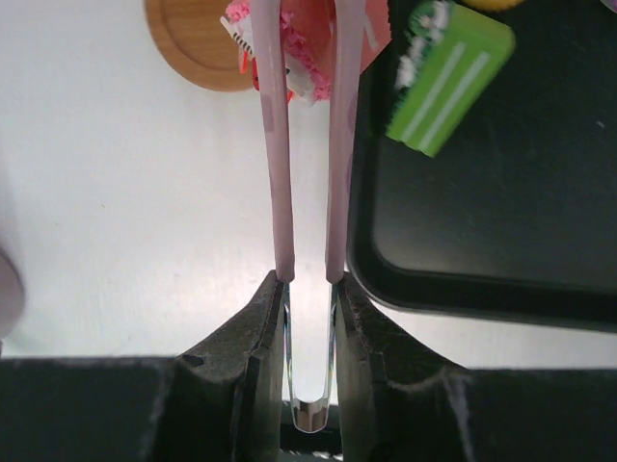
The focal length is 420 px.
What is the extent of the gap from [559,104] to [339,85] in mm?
179

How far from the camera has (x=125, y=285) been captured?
28.3 cm

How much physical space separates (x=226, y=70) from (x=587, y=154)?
0.203 m

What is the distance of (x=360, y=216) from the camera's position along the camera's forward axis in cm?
24.0

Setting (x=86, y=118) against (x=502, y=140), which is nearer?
(x=502, y=140)

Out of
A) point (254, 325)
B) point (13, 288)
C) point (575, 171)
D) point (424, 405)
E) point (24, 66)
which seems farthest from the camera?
point (13, 288)

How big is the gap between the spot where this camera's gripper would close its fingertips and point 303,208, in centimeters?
10.7

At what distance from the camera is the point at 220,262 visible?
0.881 ft

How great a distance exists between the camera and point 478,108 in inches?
8.76

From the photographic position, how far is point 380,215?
246mm

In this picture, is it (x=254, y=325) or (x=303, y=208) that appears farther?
(x=303, y=208)

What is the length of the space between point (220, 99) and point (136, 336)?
0.570ft

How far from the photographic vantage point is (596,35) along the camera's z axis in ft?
0.674

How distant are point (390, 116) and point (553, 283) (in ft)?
0.456

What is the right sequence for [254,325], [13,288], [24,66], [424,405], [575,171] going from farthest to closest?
1. [13,288]
2. [24,66]
3. [575,171]
4. [254,325]
5. [424,405]

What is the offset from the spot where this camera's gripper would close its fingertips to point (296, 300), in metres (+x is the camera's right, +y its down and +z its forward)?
(-0.009, 0.028, 0.119)

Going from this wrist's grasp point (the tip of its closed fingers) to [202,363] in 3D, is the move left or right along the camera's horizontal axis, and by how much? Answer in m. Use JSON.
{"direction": "left", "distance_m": 0.019}

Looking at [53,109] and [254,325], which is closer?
[254,325]

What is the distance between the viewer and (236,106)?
0.240 m

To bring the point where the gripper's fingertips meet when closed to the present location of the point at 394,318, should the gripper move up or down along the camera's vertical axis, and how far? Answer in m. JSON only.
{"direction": "down", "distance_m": 0.038}

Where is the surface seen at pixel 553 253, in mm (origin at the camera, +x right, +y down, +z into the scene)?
(143, 13, 238)

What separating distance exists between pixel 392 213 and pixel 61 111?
211 mm

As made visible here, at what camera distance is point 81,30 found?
0.788ft

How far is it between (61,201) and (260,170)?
0.135 meters

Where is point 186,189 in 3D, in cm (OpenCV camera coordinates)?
(-7.5, -2.6, 25.8)

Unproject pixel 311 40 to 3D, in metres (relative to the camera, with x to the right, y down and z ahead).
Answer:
(0.001, -0.052, 0.114)

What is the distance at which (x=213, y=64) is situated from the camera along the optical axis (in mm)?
230
